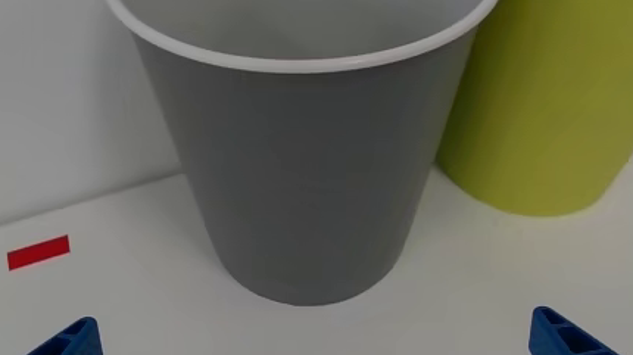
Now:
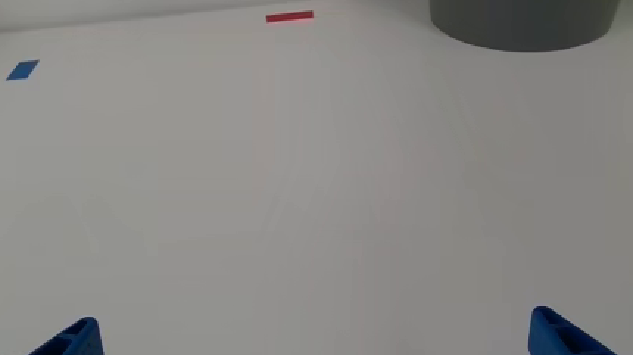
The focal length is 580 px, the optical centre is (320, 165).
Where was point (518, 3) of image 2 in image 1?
[307, 276]
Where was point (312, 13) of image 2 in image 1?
[67, 242]
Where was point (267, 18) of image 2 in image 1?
[8, 258]
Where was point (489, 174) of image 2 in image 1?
out of view
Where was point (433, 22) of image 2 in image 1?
[216, 250]
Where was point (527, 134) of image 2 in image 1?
out of view
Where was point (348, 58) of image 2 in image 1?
[118, 347]
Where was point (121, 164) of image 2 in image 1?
out of view
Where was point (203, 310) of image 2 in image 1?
out of view
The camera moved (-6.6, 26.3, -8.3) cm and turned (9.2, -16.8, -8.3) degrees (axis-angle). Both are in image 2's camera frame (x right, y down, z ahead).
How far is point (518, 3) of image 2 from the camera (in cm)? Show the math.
In image 1: (307, 276)
Lens distortion: small
Without the rotation = (307, 276) rotated by (-9.2, 16.8, 8.3) degrees = (459, 392)
Shift in y = 392 - 3 = 389 px
Pixels from centre = 392 - 165 = 227 px
Depth = (focal length · move down - pixels from centre · move ahead) / shift = (580 · 26.3 - 227 · (-8.3)) / 389 = (15254 - (-1884.1)) / 389 = 17138.1 / 389 = 44.1 cm
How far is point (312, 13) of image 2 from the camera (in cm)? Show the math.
In image 1: (67, 242)
Lens distortion: small
Without the rotation = (67, 242) rotated by (-9.2, 16.8, 8.3) degrees = (232, 306)
Shift in y = 306 - 13 = 293 px
Pixels from centre = 306 - 165 = 141 px
Depth = (focal length · move down - pixels from centre · move ahead) / shift = (580 · 26.3 - 141 · (-8.3)) / 293 = (15254 - (-1170.3)) / 293 = 16424.3 / 293 = 56.1 cm
